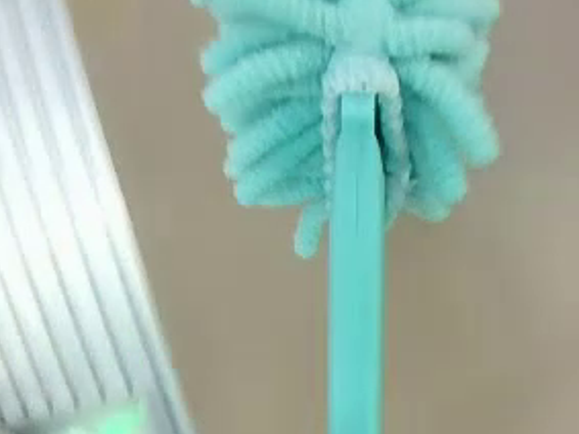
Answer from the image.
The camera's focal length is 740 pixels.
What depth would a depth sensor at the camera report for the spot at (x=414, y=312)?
471mm
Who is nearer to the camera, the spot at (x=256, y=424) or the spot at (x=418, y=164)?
the spot at (x=418, y=164)
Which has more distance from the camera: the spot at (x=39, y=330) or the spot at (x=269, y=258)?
the spot at (x=39, y=330)
